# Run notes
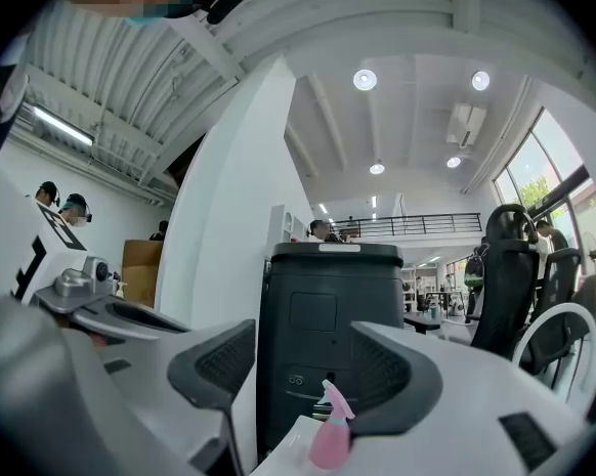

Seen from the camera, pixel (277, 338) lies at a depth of forty-eight centimetres.
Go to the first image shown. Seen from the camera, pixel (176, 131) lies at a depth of one hundred twenty-eight centimetres.
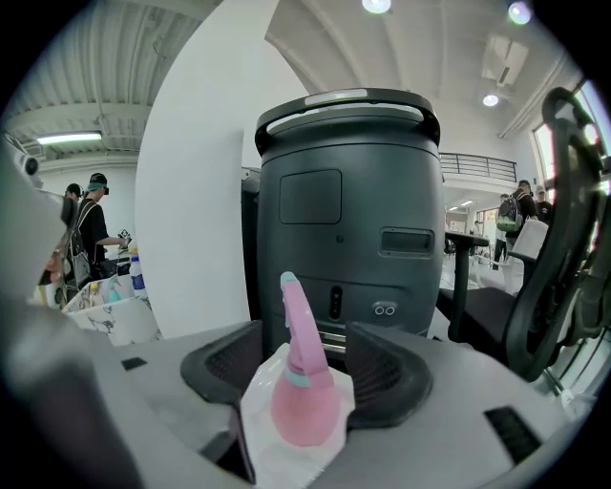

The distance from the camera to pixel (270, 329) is forty-three centimetres.
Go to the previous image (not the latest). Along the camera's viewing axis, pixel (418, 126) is three hundred twenty-nine centimetres out.
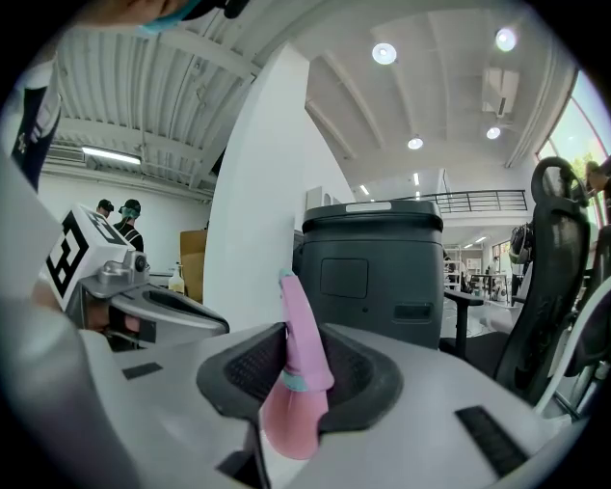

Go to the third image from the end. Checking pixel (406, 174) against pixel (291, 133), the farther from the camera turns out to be pixel (406, 174).
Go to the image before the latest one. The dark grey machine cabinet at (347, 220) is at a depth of twenty-nine centimetres.
